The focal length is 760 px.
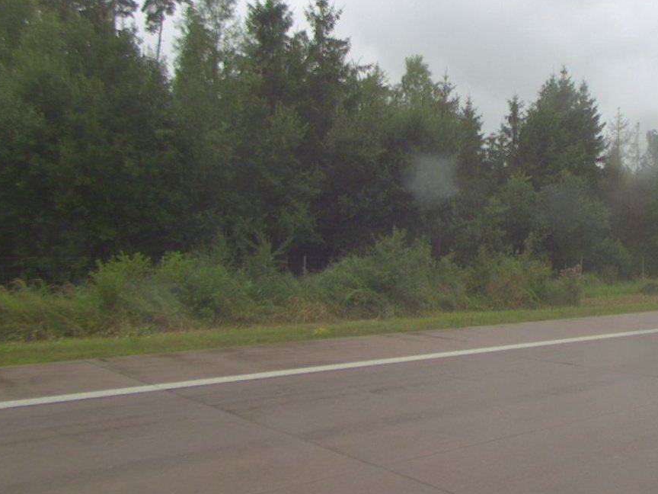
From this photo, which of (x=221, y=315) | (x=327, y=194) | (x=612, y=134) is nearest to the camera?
(x=221, y=315)

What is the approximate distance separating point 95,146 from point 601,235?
1001 inches

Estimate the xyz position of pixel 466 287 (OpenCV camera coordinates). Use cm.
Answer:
(514, 147, 2771)

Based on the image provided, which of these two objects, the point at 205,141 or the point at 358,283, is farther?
the point at 205,141

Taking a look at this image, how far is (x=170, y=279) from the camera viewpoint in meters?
21.1

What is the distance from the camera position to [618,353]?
10.6 metres

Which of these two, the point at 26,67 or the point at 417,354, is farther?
the point at 26,67

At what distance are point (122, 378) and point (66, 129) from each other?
18039 mm

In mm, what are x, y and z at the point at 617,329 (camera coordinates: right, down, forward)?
(5469, 1516, 13832)

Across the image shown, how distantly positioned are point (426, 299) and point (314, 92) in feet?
33.9

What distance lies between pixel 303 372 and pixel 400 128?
820 inches

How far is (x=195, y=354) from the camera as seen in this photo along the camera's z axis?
11.2 metres

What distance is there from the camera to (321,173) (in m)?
27.6

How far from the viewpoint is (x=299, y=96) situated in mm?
30697

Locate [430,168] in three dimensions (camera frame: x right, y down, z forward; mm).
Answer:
(4063, -2978, 29702)

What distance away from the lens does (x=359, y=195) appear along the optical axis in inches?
1130

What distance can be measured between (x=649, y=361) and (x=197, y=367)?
19.6ft

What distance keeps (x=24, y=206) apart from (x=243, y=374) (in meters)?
18.5

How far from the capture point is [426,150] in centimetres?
2975

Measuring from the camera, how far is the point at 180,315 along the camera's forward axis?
1979 cm

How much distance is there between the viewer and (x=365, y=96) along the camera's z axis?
29.1m

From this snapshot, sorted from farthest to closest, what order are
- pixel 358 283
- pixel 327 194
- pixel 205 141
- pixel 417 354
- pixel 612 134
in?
pixel 612 134
pixel 327 194
pixel 205 141
pixel 358 283
pixel 417 354

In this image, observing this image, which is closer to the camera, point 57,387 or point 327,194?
point 57,387
